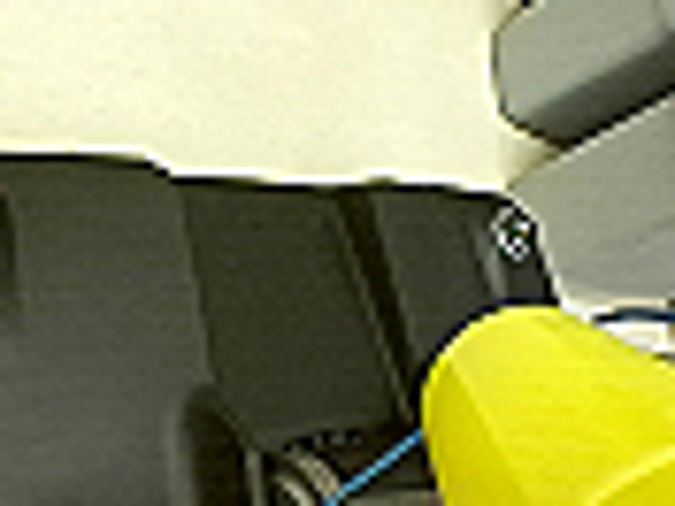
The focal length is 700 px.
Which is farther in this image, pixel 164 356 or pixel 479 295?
pixel 479 295

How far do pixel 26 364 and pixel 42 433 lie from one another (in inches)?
1.75

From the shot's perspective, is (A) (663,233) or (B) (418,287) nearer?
(B) (418,287)

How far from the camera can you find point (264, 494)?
0.417m

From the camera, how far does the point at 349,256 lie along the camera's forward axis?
26.17 inches

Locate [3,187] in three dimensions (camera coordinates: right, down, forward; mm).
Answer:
(-223, -44, 473)

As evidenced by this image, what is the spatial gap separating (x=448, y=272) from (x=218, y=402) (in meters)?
0.292

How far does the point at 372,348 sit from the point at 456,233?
6.38 inches

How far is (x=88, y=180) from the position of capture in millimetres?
506

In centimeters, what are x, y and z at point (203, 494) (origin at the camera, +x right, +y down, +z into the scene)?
(-8.6, 15.6, 44.4)

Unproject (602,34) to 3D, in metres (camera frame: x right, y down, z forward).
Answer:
(0.385, -0.318, 1.015)

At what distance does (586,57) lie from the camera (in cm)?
103.0

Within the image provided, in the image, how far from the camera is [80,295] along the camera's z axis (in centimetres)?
46.9

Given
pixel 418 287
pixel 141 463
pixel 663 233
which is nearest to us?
pixel 141 463

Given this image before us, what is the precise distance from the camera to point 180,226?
1.711 ft

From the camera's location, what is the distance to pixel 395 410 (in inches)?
24.16

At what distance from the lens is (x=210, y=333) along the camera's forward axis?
545 mm

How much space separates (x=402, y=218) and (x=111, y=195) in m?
0.282

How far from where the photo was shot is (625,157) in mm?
949

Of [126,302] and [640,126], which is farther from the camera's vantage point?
[640,126]

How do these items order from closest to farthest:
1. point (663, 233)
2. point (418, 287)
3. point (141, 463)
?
point (141, 463), point (418, 287), point (663, 233)

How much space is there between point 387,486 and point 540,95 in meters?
0.843

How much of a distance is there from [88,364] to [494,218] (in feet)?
1.504
